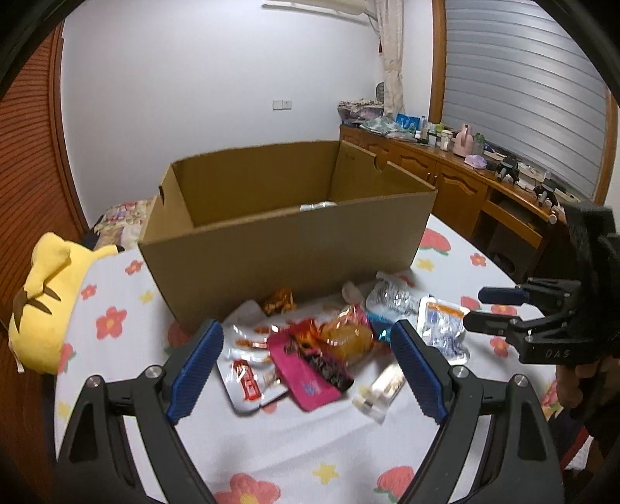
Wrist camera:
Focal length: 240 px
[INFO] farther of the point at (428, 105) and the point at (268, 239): The point at (428, 105).
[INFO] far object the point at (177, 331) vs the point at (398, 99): The point at (398, 99).
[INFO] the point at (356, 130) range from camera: 1844mm.
